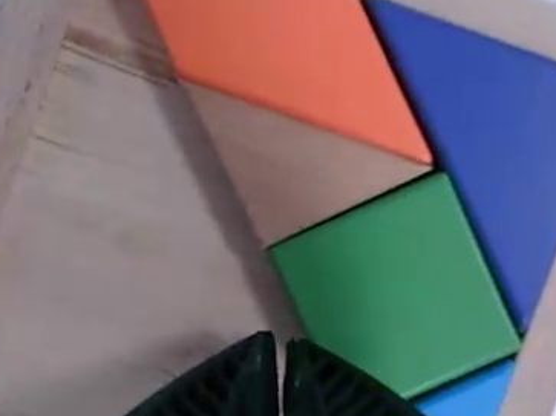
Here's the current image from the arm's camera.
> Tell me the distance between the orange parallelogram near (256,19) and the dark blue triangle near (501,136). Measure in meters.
0.049 m
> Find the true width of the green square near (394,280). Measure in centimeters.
3.4 cm
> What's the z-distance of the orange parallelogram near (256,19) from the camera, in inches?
4.9 in
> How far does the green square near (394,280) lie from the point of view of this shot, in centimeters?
12.6 cm
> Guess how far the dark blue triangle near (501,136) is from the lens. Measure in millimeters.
125 mm
